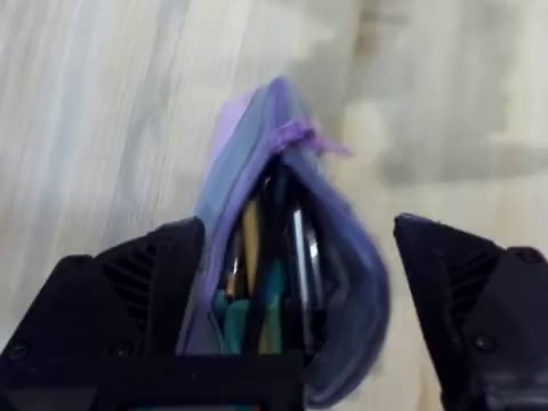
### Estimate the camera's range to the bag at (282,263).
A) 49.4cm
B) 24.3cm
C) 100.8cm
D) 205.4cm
B

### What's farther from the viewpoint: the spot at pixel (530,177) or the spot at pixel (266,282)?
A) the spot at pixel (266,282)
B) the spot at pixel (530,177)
B

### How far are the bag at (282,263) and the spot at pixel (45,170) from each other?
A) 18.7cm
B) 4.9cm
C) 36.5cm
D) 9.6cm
A

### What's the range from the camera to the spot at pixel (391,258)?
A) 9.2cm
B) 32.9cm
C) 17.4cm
B

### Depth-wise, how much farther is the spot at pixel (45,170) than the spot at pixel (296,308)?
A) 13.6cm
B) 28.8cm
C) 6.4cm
C

